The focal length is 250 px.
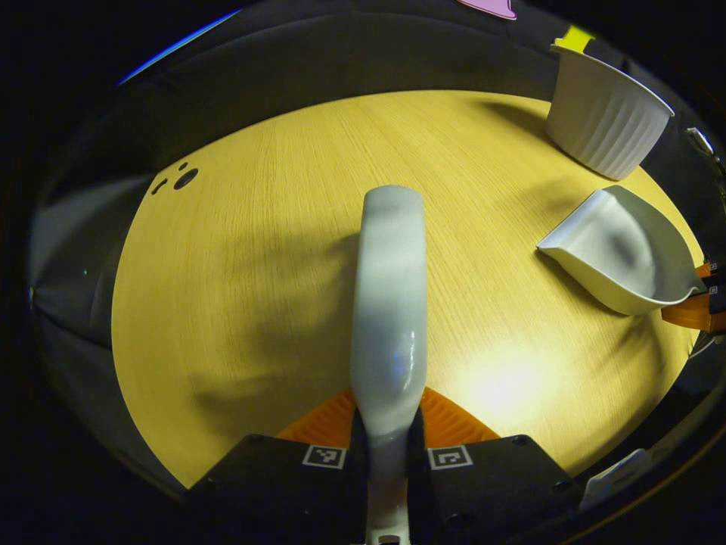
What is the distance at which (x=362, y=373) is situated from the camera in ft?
0.303

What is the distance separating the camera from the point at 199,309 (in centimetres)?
19.7

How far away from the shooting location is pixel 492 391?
14.2 cm

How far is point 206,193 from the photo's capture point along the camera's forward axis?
0.834ft

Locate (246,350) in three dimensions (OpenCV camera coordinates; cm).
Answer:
(-10.0, 7.3, 17.7)

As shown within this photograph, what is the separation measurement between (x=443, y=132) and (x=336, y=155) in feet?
0.483

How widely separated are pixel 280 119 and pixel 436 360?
43.2cm

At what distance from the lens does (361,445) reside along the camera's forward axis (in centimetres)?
7.1

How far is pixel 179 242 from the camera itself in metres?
0.233

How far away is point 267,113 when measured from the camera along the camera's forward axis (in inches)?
11.89

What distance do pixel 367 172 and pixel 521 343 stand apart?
23.1 cm

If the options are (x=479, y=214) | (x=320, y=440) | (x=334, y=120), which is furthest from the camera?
(x=334, y=120)

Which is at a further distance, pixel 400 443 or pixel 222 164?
pixel 222 164

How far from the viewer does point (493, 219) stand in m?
0.197

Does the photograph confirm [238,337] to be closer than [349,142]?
Yes

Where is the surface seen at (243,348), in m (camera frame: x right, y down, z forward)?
(-0.103, 0.072, 0.178)

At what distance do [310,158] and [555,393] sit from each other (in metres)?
0.367

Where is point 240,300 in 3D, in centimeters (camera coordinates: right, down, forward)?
(-10.9, 2.8, 19.4)

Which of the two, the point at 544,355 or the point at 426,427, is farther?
the point at 544,355

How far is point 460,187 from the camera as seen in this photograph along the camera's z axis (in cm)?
21.5

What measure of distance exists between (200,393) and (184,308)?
0.099 meters

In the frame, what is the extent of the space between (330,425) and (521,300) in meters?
0.175

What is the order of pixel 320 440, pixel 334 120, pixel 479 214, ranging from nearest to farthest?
pixel 320 440
pixel 479 214
pixel 334 120
